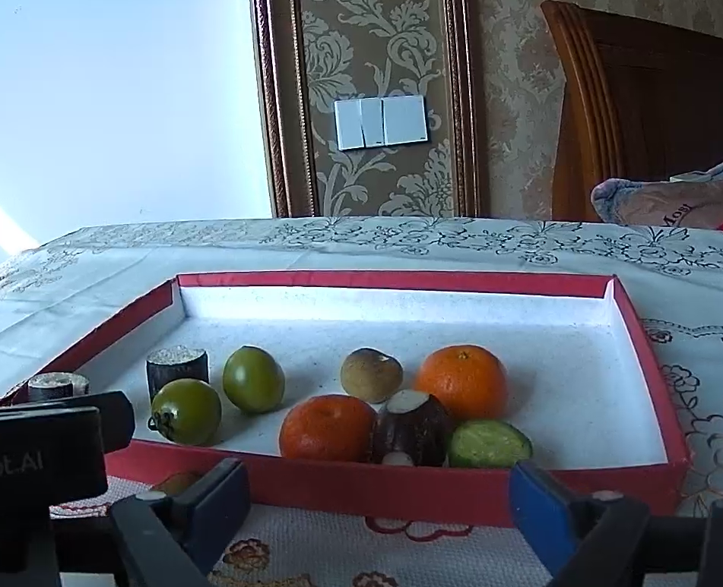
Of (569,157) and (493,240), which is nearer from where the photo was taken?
(493,240)

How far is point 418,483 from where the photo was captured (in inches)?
7.45

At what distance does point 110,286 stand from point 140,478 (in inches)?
13.54

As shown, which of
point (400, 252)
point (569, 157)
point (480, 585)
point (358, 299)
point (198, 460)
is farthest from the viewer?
point (569, 157)

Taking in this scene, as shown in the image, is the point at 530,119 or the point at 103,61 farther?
the point at 530,119

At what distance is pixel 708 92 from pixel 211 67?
1.220 meters

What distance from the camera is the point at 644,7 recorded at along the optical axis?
1199 mm

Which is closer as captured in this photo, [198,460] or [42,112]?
[198,460]

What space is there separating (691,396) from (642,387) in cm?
4.5

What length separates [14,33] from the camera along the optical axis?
77.3 cm

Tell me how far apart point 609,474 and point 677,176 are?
123.6cm

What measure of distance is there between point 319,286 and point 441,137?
0.744 metres

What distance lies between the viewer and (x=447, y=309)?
362 mm

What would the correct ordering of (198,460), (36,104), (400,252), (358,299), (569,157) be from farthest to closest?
(569,157) > (36,104) > (400,252) > (358,299) > (198,460)

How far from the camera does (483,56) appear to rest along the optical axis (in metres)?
1.076

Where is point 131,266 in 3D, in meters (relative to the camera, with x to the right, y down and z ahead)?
(-0.252, -0.033, 0.584)

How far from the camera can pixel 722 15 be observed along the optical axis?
1316mm

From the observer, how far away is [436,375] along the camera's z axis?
0.825ft

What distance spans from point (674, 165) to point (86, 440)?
1.390 metres

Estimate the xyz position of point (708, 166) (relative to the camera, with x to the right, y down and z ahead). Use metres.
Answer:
(0.885, -0.342, 1.237)

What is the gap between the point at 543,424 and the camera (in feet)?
0.830

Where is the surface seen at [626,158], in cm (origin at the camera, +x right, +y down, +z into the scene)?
(57.1, -30.2, 111.2)

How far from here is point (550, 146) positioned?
1198 mm
